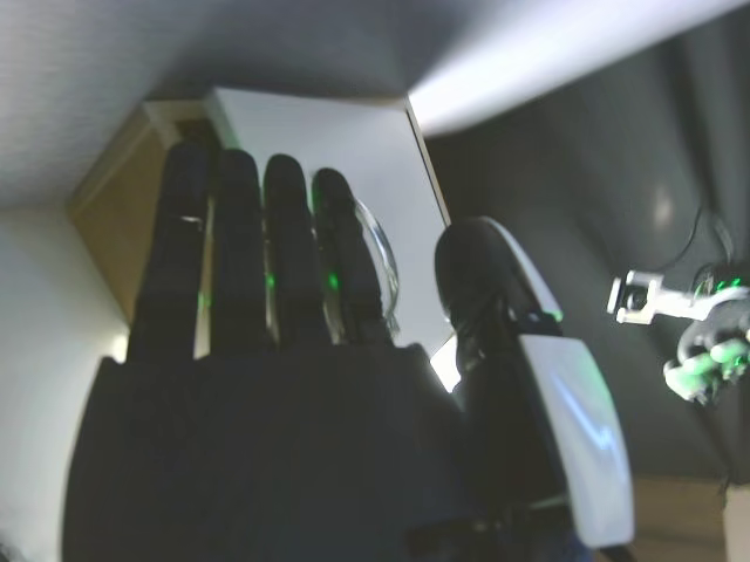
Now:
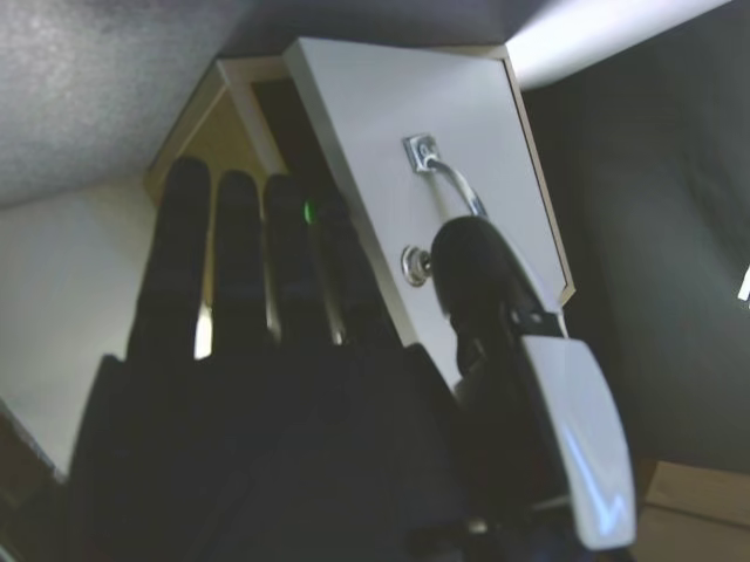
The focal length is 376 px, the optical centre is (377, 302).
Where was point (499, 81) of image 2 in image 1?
[405, 130]
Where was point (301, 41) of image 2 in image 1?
[217, 89]
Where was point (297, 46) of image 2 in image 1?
[212, 92]
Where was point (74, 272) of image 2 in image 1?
out of view
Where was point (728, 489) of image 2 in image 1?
[646, 494]
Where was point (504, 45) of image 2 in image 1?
[407, 97]
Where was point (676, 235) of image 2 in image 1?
[573, 262]
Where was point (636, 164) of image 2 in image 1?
[536, 201]
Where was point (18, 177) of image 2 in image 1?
out of view
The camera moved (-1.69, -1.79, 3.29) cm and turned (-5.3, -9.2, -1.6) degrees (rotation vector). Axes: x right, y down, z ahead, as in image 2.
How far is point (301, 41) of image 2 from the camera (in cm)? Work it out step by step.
In image 1: (217, 89)
Lens distortion: too large to triangulate
Estimated depth ≈ 16.5 cm
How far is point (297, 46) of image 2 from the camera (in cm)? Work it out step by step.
In image 1: (212, 92)
Lens distortion: too large to triangulate
Estimated depth ≈ 16.6 cm
